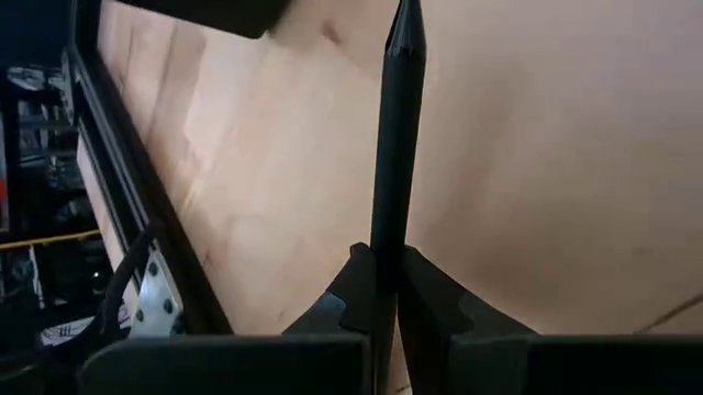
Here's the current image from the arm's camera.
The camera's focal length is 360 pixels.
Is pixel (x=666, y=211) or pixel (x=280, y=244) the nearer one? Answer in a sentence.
In this photo, of pixel (x=666, y=211) and pixel (x=280, y=244), the one closer to the camera is pixel (x=666, y=211).
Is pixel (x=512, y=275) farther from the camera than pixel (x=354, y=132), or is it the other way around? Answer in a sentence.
Depth comparison of pixel (x=512, y=275) and pixel (x=354, y=132): the farther is pixel (x=354, y=132).
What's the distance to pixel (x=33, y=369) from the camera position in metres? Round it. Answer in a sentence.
From the lens, pixel (x=33, y=369) is about 0.15 m away.
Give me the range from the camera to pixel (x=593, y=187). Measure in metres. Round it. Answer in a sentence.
Looking through the camera, pixel (x=593, y=187) is about 0.08 m away.
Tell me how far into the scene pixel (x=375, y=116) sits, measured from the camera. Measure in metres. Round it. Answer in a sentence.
Relative to the camera, pixel (x=375, y=116) sits at a depth of 0.12 m.
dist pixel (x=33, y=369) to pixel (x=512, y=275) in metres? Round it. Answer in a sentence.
From pixel (x=33, y=369) to pixel (x=512, y=275) it is 0.19 m.
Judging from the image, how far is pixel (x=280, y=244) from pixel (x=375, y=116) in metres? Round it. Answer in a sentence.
The real-world distance between pixel (x=280, y=244) and pixel (x=375, y=116) is approximately 0.08 m.
